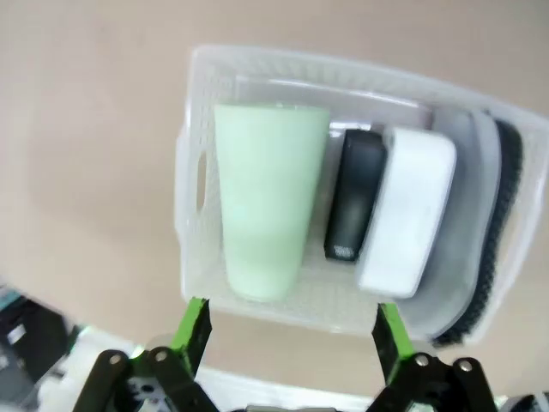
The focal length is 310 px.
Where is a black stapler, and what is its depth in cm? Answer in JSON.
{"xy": [356, 196], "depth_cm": 22.8}
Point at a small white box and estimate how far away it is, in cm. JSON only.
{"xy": [410, 210], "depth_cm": 21.4}
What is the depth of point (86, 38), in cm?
28.6
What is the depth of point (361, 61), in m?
0.237
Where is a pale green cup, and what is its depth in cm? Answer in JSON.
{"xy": [267, 196], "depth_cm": 19.8}
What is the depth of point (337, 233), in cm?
24.7
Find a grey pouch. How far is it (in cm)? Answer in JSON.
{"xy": [467, 207], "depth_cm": 19.9}
